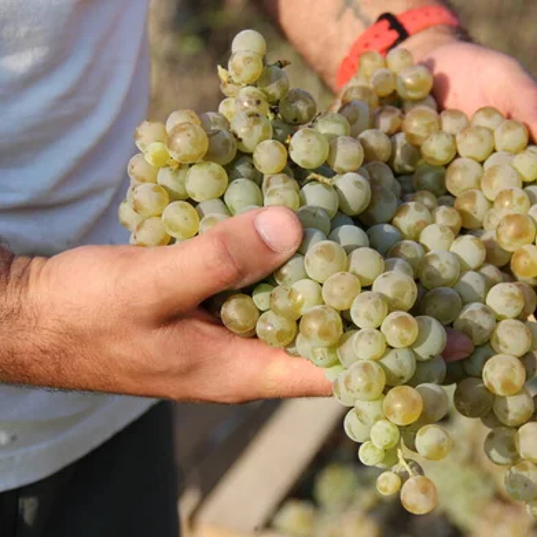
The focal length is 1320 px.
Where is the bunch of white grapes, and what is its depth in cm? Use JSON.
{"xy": [420, 265], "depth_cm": 54.4}
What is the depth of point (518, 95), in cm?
63.5
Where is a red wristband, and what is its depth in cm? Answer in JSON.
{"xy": [393, 35], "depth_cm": 69.0}
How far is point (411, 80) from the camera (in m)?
0.629
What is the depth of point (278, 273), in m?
0.521
